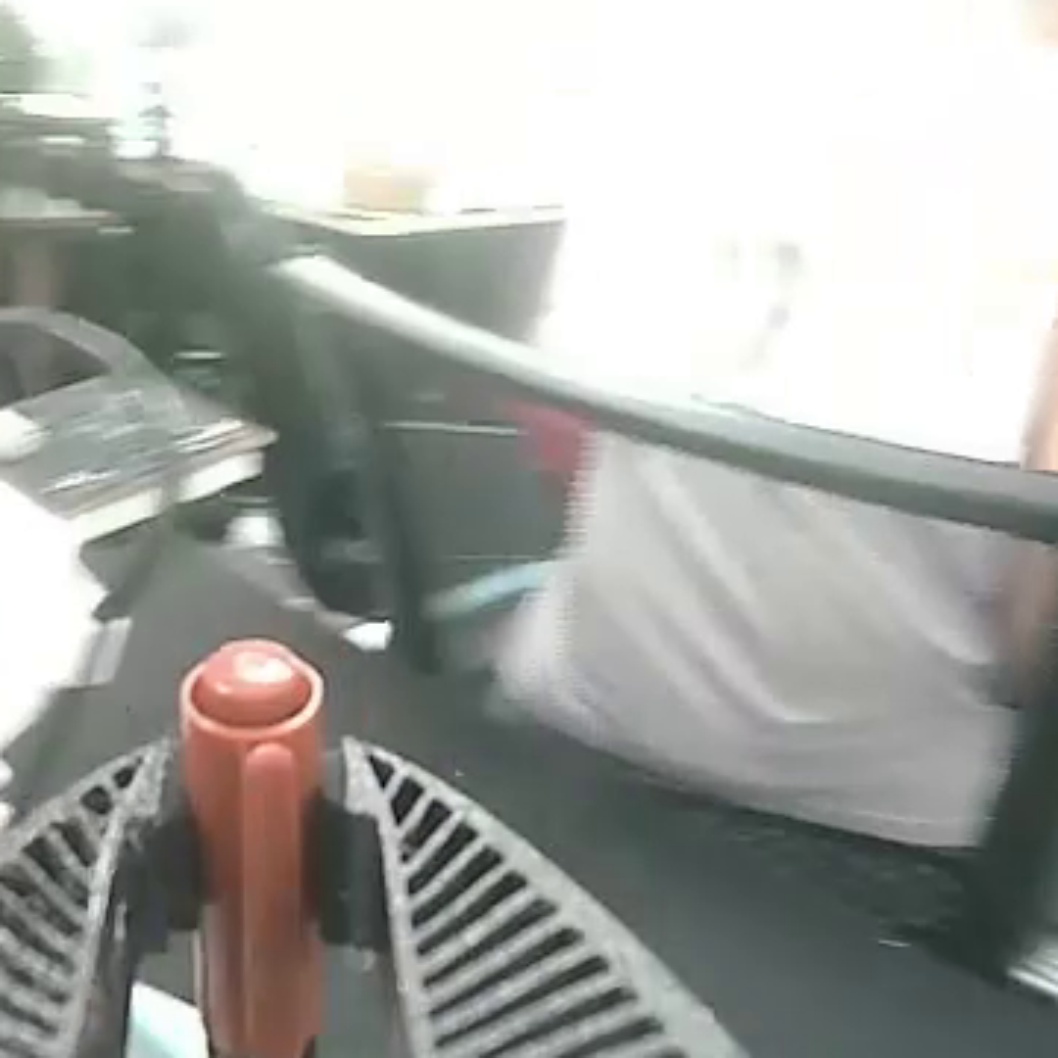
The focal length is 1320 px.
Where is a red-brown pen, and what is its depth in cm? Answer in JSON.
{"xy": [254, 695], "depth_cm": 11.9}
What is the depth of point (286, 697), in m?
0.120
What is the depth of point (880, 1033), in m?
0.457
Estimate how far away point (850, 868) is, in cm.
53.6
